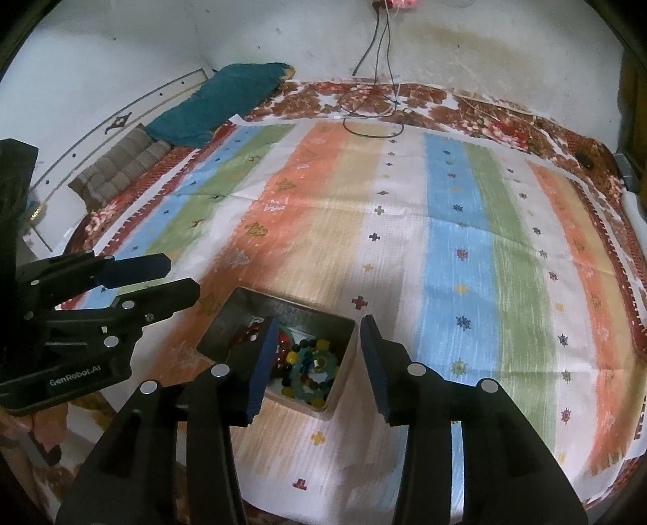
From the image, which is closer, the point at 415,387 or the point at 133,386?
the point at 415,387

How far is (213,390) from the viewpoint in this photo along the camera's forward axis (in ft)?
0.220

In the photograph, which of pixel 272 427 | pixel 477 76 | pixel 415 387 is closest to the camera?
pixel 415 387

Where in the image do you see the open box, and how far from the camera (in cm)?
[342, 366], 20.3 cm

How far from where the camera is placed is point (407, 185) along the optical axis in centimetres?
44.6

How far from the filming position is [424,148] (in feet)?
1.775

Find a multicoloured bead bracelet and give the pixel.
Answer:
[313,370]

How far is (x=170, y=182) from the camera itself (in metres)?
0.574

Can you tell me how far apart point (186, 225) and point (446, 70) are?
3.422ft

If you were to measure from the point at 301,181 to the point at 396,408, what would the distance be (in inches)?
18.62

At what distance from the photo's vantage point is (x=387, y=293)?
311 mm

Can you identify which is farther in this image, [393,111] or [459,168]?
[393,111]

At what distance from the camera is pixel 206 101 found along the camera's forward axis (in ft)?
2.336

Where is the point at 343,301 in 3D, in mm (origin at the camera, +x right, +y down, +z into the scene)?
(27, 47, 314)

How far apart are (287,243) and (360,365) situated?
0.213m

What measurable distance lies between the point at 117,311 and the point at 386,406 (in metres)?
0.119

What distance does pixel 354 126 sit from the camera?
634 millimetres

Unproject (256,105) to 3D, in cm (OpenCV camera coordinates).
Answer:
(-26.4, -63.4, 82.0)

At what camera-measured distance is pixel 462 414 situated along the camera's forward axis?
0.198 feet
